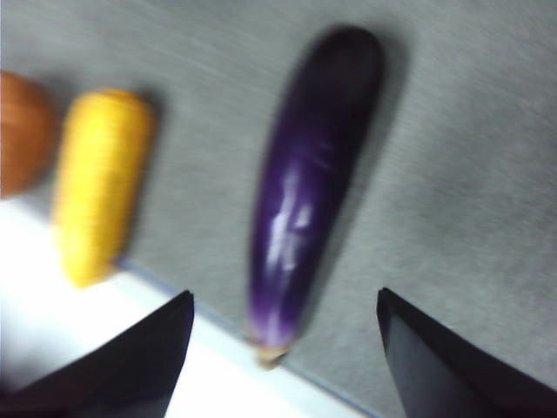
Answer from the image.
To grasp the long glossy eggplant at 309,187, the gripper must open about 0.046 metres.
The long glossy eggplant at 309,187 has a depth from the camera of 0.199 metres.
The actual length of the long glossy eggplant at 309,187 is close to 0.173 metres.
